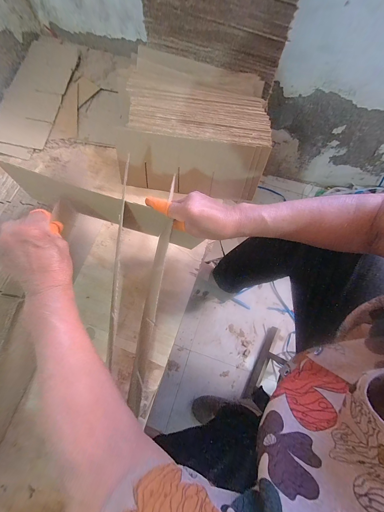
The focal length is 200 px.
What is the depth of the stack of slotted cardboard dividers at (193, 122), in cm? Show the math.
Edges: (118, 131), (271, 130)
Actual size ≈ 38.9 cm
Apparent size = √((271 − 118)² + (131 − 130)²) = 153 px
Distance from the camera = focal length × actual size / apparent size = 200 × 38.9 / 153 = 50.8 cm
